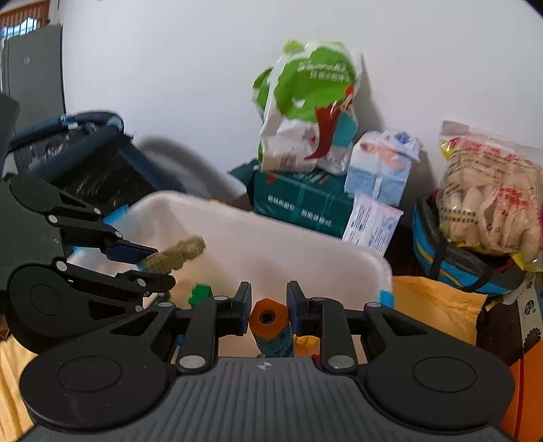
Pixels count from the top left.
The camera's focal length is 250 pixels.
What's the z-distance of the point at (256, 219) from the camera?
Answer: Approximately 254 mm
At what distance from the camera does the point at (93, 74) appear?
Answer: Approximately 1014 mm
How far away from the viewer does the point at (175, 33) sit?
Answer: Approximately 617 mm
